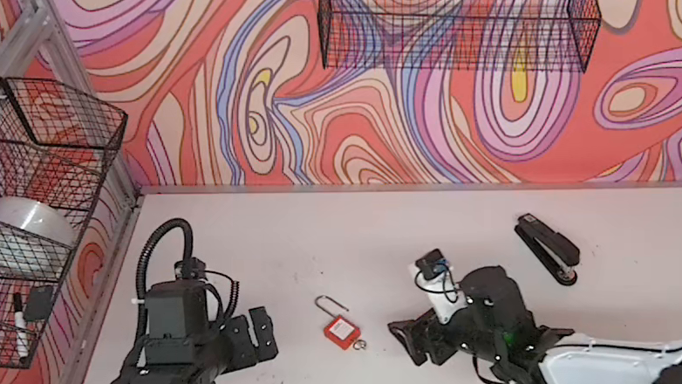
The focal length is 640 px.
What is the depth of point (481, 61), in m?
1.090
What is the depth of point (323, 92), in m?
1.125
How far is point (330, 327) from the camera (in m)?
1.013
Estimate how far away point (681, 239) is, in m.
1.165
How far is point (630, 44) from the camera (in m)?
1.059
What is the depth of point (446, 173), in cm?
126.5
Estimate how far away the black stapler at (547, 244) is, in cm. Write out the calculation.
Physical size ≈ 14.8 cm
Edges: (518, 215), (576, 273)
Apparent size = sqrt((576 - 518)^2 + (273 - 215)^2) = 82 px
Distance from the camera = focal length * physical size / apparent size = 640 * 14.8 / 82 = 115.5 cm
